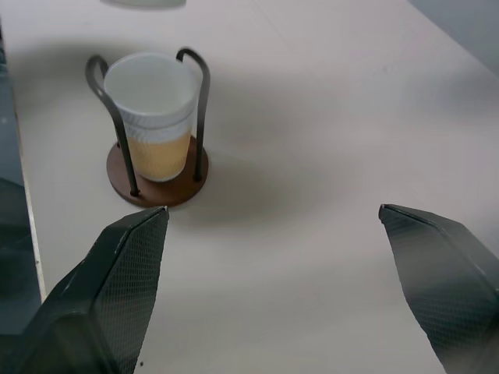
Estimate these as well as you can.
Which side of the holder near x=137, y=190 would you tap to send it away from the middle of the picture, right or left?
A) right B) left
Answer: A
From which side should air be blown at the holder near x=137, y=190 to move it toward the photo's middle, left or right?
A) right B) left
Answer: B
